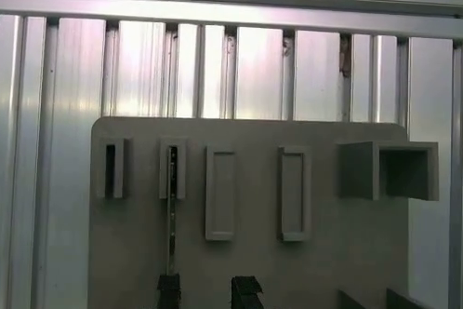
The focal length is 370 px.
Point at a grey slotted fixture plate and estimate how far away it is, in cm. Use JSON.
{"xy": [351, 248], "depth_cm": 23.7}
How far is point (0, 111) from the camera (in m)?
0.242
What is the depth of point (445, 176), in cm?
24.9
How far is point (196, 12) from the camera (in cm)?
24.8
